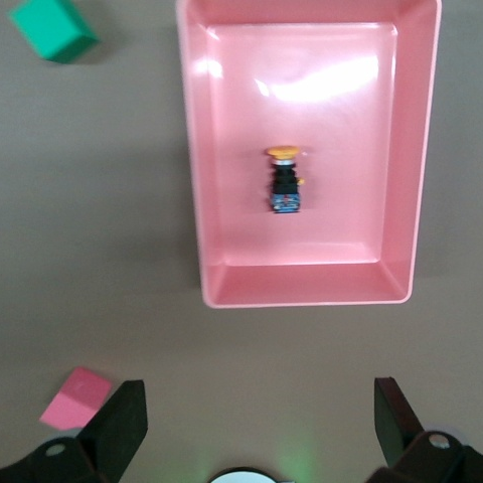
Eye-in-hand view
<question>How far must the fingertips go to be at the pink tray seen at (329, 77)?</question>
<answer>Looks like 39.7 cm.</answer>
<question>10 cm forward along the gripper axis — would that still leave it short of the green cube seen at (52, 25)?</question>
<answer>Yep</answer>
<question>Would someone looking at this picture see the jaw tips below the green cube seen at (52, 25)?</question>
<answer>Yep.</answer>
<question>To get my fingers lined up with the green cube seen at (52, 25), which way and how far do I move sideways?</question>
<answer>Something like 22.4 cm left.</answer>
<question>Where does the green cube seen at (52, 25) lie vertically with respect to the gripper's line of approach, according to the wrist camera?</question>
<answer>I'd say 25.3 cm up.</answer>
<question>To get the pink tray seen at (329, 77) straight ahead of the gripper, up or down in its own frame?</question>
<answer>Move up.</answer>
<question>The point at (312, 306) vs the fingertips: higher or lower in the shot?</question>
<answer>The point at (312, 306) is higher in the shot.</answer>
